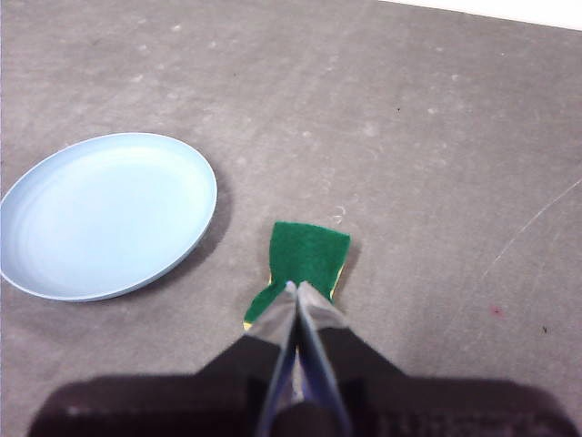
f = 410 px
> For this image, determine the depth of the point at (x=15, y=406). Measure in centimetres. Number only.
29.3
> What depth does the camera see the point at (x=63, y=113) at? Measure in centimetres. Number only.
51.0
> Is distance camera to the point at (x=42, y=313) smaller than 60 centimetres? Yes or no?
yes
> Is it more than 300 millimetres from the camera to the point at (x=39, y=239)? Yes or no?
yes
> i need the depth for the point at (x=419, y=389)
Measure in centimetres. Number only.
5.6
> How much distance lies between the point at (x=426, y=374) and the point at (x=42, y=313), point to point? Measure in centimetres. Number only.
31.0
